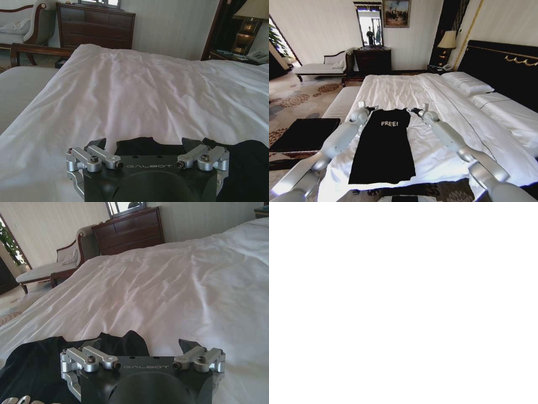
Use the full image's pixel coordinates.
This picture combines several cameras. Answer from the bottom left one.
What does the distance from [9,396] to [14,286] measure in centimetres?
491.5

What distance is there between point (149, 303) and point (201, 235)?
293.3 centimetres

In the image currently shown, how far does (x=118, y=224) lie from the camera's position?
8.733ft

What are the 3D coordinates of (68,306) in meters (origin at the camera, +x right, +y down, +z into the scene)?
(-0.277, 0.007, 0.708)

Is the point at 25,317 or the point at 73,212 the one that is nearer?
the point at 25,317

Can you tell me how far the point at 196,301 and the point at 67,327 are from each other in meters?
0.443

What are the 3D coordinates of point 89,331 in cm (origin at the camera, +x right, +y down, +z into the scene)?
(-13.7, 8.5, 52.1)

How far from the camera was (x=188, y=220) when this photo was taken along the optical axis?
2.862m

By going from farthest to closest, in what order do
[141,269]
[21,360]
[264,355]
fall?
[141,269]
[21,360]
[264,355]

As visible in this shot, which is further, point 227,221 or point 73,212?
point 73,212

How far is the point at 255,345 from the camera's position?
0.322 metres

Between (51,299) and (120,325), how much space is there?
525 mm

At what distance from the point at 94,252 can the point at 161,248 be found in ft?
7.310

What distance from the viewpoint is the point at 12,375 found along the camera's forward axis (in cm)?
43.0

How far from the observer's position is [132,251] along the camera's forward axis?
1327 millimetres

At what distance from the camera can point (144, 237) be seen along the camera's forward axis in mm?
2693

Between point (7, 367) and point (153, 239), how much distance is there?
8.663ft

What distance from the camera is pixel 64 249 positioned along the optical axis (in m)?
3.449

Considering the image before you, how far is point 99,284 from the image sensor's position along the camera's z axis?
0.818 m

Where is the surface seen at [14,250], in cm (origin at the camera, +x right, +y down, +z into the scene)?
(-337.2, -153.4, 465.3)

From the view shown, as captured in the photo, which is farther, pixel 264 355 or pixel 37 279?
pixel 37 279

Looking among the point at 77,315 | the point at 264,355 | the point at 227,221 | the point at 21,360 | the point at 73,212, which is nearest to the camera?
the point at 264,355

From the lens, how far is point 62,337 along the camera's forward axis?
537 mm
